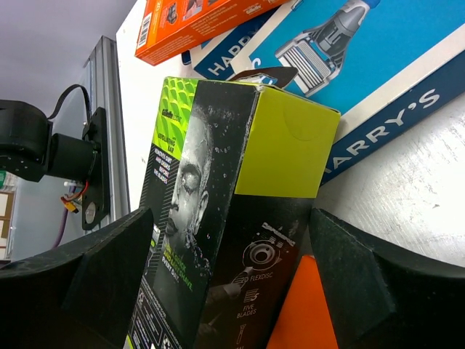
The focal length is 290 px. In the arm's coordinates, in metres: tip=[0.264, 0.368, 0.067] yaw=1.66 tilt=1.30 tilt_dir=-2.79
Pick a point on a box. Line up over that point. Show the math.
Box: pixel (240, 150)
Going straight down, the gripper lands at: (225, 209)
Gap right in the image ≈ 0.035 m
Gap up in the image ≈ 0.014 m
Image right, in the arm's axes = (cos(yaw), sin(yaw)) = (cos(1.66), sin(1.66)) = (-0.089, 0.996)
Image up, in the arm's axes = (-sin(yaw), cos(yaw)) = (-0.996, -0.089)
Move = gap right × image right + gap up × image up = 0.035 × (-0.089, 0.996) + 0.014 × (-0.996, -0.089) = (-0.017, 0.034) m
New position = tip + move = (0.264, 0.368) + (-0.017, 0.034) = (0.247, 0.402) m
Distance to move = √((-0.017)² + 0.034²) = 0.038 m
Lined up already (within 0.02 m)? 0.038 ≥ 0.02, so no
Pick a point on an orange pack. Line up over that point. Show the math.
Orange pack: pixel (176, 25)
Going straight down, the gripper lands at: (225, 209)
Gap right in the image ≈ -0.058 m
Gap up in the image ≈ 0.163 m
Image right, in the arm's axes = (cos(yaw), sin(yaw)) = (cos(1.66), sin(1.66)) = (-0.089, 0.996)
Image up, in the arm's axes = (-sin(yaw), cos(yaw)) = (-0.996, -0.089)
Move = gap right × image right + gap up × image up = -0.058 × (-0.089, 0.996) + 0.163 × (-0.996, -0.089) = (-0.157, -0.072) m
New position = tip + move = (0.264, 0.368) + (-0.157, -0.072) = (0.107, 0.296) m
Distance to move = √((-0.157)² + (-0.072)²) = 0.173 m
Lined up already (within 0.02 m)? 0.173 ≥ 0.02, so no
